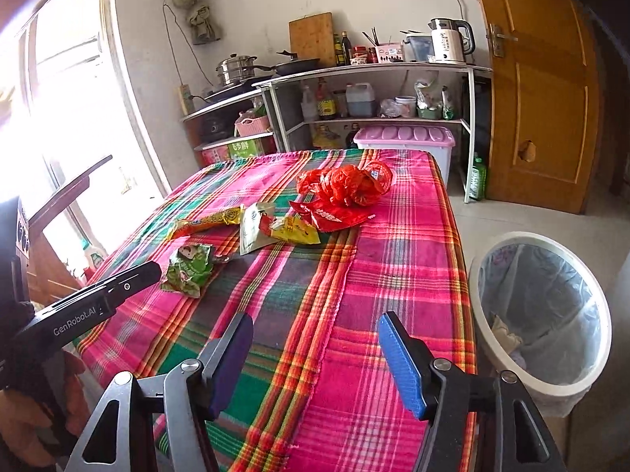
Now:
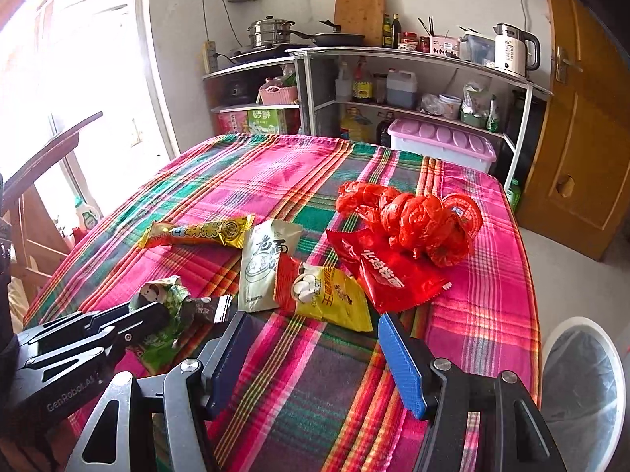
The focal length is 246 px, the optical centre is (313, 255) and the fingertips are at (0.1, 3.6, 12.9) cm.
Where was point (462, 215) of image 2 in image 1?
[377, 174]
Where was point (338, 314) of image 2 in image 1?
[297, 235]
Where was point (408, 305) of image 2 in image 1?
[342, 227]
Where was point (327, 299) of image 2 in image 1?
[289, 228]
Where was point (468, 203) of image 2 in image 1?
[380, 165]
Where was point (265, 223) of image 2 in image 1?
[252, 205]
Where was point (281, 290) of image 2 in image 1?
[262, 227]
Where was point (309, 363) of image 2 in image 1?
[283, 267]
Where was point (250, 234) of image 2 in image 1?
[244, 214]
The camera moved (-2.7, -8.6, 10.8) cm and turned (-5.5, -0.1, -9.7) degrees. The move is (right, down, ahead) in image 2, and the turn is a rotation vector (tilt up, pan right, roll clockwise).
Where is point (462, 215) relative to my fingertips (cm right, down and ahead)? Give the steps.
Match in image 1: (377, 174)
Lens distortion: too large to triangulate
Depth by eye ≈ 18.9 cm
Right of the camera ≈ 13.3 cm
Down from the camera ≈ -3.6 cm
Offset = (right, down, depth) − fingertips = (13.3, -3.6, 18.9) − (0.1, 3.6, 12.9) = (13.2, -7.2, 6.0) cm
Is that point where the fingertips would close? no
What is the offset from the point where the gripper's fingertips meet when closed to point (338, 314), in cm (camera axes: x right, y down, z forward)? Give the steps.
Match in image 1: (297, 235)
Lens distortion: small
Without the rotation = (297, 235) rotated by (5.5, 0.1, 9.7) degrees = (303, 209)
Shift in y = 209 − 314 = -105 px
Pixels from centre = 209 − 255 = -46 px
Depth = (focal length × move down − pixels from centre × move ahead) ÷ shift = (246 × (-8.6) − (-46) × 10.8) ÷ (-105) = (-2115.6 − (-496.8)) ÷ (-105) = -1618.8 ÷ (-105) = 15.4 cm
Right of the camera = (x − centre x) × depth ÷ focal length = (338 − 313) × 15.4 ÷ 246 = 1.6 cm
Down from the camera = (y − centre y) × depth ÷ focal length = (314 − 255) × 15.4 ÷ 246 = 3.7 cm
Offset = (right, down, depth) − fingertips = (1.6, 3.7, 15.4) − (0.1, 3.6, 12.9) = (1.5, 0.1, 2.5) cm
Is that point where the fingertips would close? no
